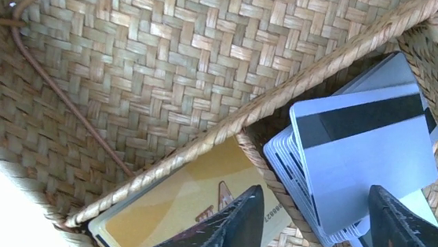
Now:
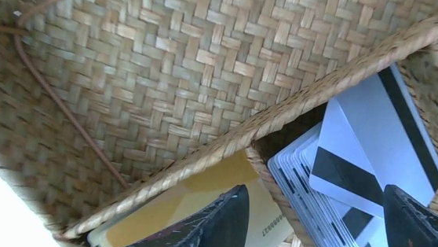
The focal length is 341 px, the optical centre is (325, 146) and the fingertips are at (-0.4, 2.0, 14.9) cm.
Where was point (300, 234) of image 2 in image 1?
[297, 221]
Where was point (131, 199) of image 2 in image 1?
[126, 188]
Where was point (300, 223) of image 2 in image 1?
[297, 210]
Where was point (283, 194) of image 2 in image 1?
[279, 180]
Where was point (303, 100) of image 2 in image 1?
[295, 83]
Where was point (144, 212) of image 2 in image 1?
[143, 201]
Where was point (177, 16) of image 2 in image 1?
[170, 0]
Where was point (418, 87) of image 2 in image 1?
[422, 65]
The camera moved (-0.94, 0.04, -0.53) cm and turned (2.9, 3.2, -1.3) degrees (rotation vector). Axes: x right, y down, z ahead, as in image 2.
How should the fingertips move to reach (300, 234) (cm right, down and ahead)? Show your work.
Match in image 1: (297, 221)
Lens distortion: small
Without the rotation = (297, 221) rotated by (-2.9, -3.2, 1.3) degrees = (275, 239)
Shift in x = 275 − 300 = -25 px
Pixels from centre = 275 − 325 = -50 px
Depth = (focal length × move right − pixels from centre × move ahead) / shift = (341 × (-0.94) − (-50) × (-0.53)) / (-25) = (-320.54 − 26.5) / (-25) = -347.04 / (-25) = 13.9 cm
Right of the camera = (x − centre x) × depth / focal length = (300 − 325) × 13.9 / 341 = -1.0 cm
Down from the camera = (y − centre y) × depth / focal length = (234 − 146) × 13.9 / 341 = 3.6 cm
Offset = (right, down, depth) − fingertips = (-1.0, 3.6, 13.9) − (-0.4, 2.0, 14.9) = (-0.6, 1.6, -1.0) cm
Between the fingers? yes
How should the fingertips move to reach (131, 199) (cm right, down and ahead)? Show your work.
Match in image 1: (126, 188)
Lens distortion: small
Without the rotation = (126, 188) rotated by (-2.9, -3.2, 1.3) degrees = (97, 203)
Shift in x = 97 − 131 = -34 px
Pixels from centre = 97 − 325 = -228 px
Depth = (focal length × move right − pixels from centre × move ahead) / shift = (341 × (-0.94) − (-228) × (-0.53)) / (-34) = (-320.54 − 120.84) / (-34) = -441.38 / (-34) = 13.0 cm
Right of the camera = (x − centre x) × depth / focal length = (131 − 325) × 13.0 / 341 = -7.4 cm
Down from the camera = (y − centre y) × depth / focal length = (199 − 146) × 13.0 / 341 = 2.0 cm
Offset = (right, down, depth) − fingertips = (-7.4, 2.0, 13.0) − (-0.4, 2.0, 14.9) = (-7.0, 0.0, -1.9) cm
Between the fingers? no
